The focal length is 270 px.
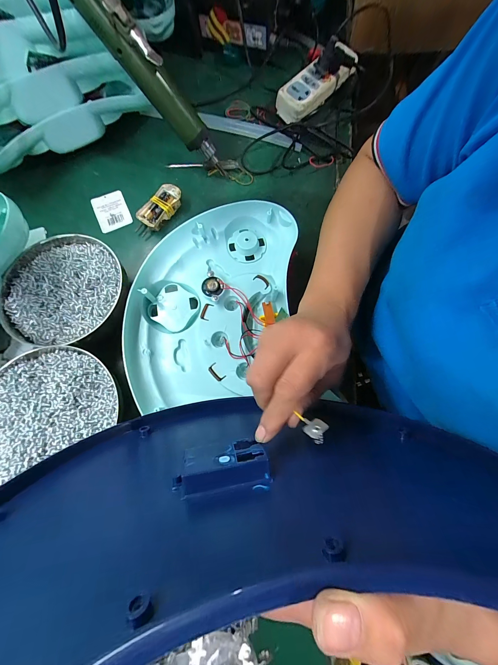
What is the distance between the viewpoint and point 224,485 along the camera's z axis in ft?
0.589

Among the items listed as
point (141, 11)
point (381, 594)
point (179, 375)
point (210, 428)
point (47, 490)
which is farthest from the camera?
point (141, 11)

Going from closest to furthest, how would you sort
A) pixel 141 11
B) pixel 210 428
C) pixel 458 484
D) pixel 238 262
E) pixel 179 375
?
pixel 458 484 < pixel 210 428 < pixel 179 375 < pixel 238 262 < pixel 141 11

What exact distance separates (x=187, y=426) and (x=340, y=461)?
0.500ft

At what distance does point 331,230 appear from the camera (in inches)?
11.91

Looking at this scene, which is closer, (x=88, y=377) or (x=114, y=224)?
(x=88, y=377)

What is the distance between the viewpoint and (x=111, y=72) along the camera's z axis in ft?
1.164

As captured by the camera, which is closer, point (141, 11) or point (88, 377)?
point (88, 377)

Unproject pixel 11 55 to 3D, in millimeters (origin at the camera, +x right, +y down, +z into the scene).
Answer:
(-275, -321, 308)

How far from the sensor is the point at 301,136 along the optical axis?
433mm

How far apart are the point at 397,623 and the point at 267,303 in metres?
0.298

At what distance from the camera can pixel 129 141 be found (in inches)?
17.08

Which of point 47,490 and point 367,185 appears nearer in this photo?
point 47,490

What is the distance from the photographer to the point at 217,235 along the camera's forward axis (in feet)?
1.217

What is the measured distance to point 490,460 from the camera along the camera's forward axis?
176 mm

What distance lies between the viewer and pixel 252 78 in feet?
1.529

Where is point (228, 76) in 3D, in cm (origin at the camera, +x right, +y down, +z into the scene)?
(-3.6, -45.3, 46.9)

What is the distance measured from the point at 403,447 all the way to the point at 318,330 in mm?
112

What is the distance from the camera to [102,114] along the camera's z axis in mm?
394

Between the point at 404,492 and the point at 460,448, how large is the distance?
0.066 meters

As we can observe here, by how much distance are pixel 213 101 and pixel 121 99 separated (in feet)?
0.573

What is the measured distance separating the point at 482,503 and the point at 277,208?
345 mm

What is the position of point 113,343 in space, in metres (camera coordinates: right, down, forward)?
(-0.175, 0.013, 0.347)
